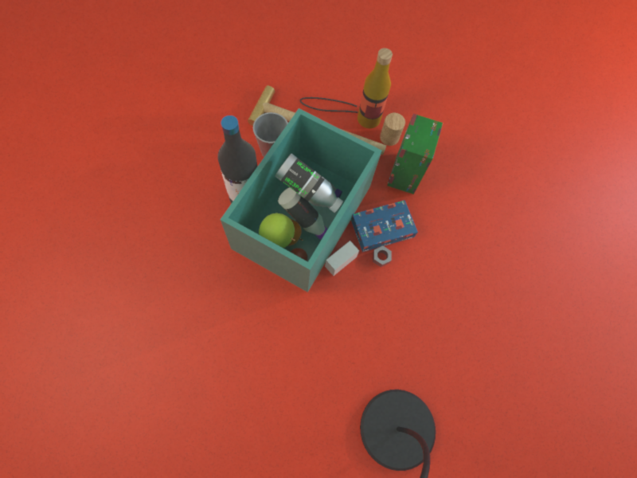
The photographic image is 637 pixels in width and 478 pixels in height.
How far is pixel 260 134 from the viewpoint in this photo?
1.124 metres

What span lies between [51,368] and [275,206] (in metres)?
0.577

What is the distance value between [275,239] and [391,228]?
0.277m

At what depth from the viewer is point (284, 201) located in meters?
0.992

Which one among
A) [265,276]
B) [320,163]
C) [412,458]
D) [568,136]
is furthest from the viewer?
[568,136]

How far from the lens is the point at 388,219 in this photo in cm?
107.8

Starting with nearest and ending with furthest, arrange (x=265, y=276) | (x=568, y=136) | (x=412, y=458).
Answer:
(x=412, y=458), (x=265, y=276), (x=568, y=136)

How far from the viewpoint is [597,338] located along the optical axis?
1.040m

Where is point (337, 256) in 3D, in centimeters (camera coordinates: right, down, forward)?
(4.1, 3.9, 102.9)

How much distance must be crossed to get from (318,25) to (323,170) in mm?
453

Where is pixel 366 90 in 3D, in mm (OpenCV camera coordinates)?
(110, -340, 1084)

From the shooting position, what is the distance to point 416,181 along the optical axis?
108.3 centimetres

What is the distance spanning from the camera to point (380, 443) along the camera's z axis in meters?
0.926

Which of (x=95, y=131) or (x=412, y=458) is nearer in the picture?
(x=412, y=458)

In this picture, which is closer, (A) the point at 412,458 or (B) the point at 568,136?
(A) the point at 412,458

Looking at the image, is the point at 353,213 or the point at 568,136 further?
the point at 568,136

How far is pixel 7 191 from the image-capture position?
1093 mm

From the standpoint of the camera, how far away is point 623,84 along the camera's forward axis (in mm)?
1292

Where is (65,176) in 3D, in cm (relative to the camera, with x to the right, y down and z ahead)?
(-59.5, -14.7, 111.4)

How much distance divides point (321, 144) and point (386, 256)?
0.961 feet

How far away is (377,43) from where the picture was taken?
1301mm

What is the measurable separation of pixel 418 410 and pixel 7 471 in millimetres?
795

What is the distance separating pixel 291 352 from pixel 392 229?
35.1 cm
